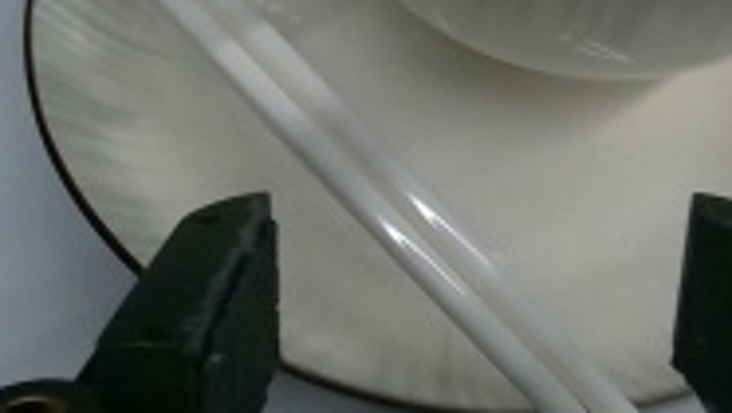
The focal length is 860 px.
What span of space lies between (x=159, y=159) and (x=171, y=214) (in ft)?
0.05

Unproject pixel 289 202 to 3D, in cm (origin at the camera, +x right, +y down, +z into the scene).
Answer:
(-1.5, -0.1, 17.5)

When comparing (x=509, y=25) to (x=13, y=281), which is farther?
(x=13, y=281)

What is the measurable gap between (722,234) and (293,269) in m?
0.09

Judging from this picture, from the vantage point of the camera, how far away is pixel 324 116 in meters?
0.18

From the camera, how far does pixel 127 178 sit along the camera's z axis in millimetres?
163

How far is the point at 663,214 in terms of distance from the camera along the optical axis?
17.4 cm

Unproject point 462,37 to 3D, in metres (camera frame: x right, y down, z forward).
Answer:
(0.018, -0.031, 0.158)

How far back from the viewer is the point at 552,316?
160 mm

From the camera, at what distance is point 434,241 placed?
171 millimetres

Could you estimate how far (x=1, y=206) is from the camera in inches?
7.20

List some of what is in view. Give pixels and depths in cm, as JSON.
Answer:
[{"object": "saucer", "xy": [163, 104], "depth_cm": 18.2}, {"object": "white chopsticks", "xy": [399, 194], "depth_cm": 17.6}, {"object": "bowl", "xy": [667, 5], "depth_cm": 13.1}]

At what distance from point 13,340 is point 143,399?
0.363 ft

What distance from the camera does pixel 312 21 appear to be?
199mm

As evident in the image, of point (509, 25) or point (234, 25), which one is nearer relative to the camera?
point (509, 25)

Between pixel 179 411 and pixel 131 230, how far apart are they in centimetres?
8.6

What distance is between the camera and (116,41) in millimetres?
182

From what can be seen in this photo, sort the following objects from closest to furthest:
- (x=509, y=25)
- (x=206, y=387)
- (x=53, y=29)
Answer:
(x=206, y=387), (x=509, y=25), (x=53, y=29)
